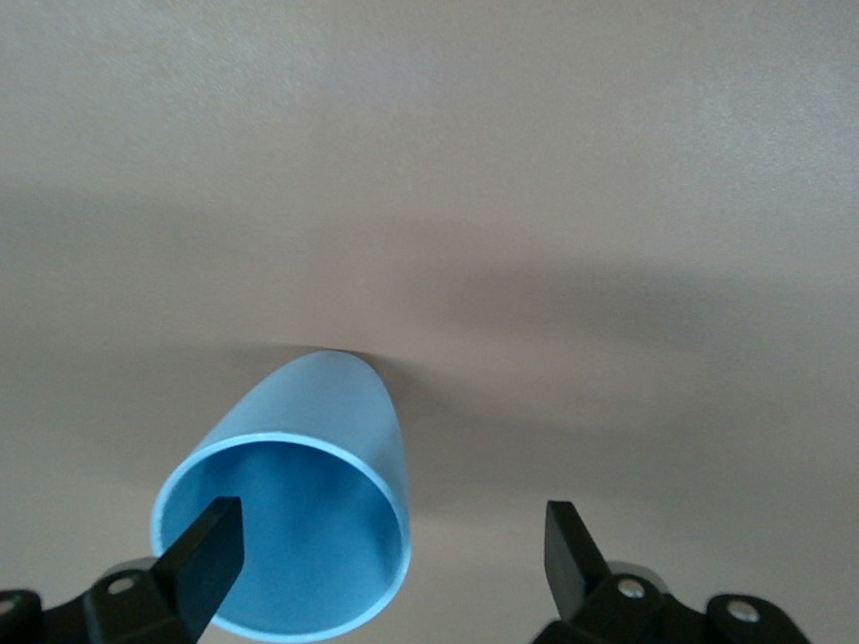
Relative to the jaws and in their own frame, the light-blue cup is 2.0 centimetres to the left, 3.1 centimetres down and 2.9 centimetres forward.
